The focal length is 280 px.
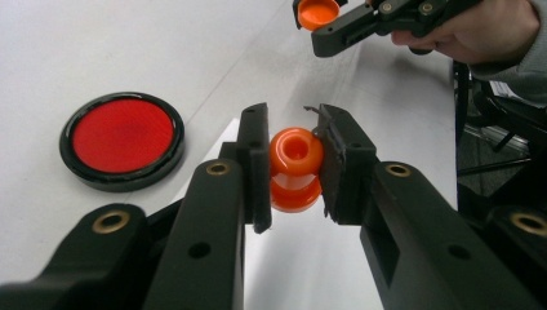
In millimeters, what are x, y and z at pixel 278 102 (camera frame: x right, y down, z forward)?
(3, -42, 224)

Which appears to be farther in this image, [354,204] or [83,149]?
[83,149]

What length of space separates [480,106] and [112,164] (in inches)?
34.66

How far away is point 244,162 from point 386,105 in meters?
0.21

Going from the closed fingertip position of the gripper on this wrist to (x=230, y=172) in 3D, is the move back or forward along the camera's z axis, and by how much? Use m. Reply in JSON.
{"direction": "back", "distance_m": 0.038}

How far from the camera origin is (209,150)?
0.615 feet

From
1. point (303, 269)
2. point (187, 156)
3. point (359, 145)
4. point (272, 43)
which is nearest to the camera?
point (359, 145)

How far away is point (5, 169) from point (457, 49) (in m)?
0.33

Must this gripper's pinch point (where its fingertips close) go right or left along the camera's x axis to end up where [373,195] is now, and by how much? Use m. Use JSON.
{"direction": "right", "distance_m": 0.021}

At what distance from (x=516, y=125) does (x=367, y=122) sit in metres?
0.72

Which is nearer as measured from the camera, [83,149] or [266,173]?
[266,173]

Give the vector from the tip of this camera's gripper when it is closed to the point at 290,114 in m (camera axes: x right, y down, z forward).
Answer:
(0.009, -0.027, 0.112)

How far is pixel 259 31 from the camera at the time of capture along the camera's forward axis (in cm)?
27.4

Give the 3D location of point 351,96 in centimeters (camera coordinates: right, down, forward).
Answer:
(6.8, -5.2, 24.6)

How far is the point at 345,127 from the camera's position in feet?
0.28

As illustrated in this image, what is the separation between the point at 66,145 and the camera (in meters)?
0.16

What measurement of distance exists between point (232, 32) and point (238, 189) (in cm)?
23.7

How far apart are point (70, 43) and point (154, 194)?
0.15 meters

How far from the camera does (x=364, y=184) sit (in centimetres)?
7.6

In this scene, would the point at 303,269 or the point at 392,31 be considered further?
the point at 392,31

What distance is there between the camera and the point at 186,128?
19.4 centimetres

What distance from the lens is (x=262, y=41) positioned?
10.43 inches

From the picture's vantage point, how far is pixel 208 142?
19.1 centimetres

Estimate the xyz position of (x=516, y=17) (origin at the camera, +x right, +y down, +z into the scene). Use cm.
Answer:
(17.1, -9.7, 19.6)

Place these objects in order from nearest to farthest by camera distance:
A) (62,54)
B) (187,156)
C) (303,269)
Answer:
(303,269) → (187,156) → (62,54)

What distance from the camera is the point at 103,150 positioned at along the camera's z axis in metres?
0.16

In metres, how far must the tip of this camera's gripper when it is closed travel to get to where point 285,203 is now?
0.02
